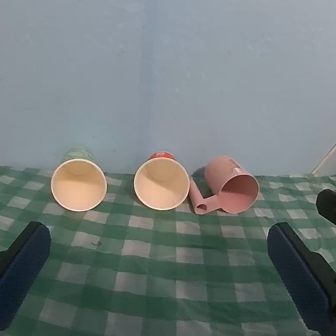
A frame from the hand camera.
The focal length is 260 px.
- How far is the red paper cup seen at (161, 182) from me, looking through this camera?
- The red paper cup seen at (161, 182) sits about 440 millimetres away.
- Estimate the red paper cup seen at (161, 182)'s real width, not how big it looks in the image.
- Roughly 92 millimetres.
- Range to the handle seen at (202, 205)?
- 416 millimetres from the camera.
